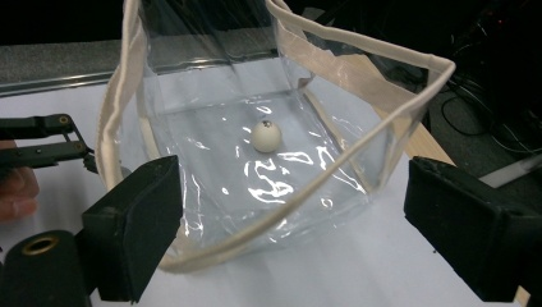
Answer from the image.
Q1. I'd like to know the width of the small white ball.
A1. ~0.040 m.

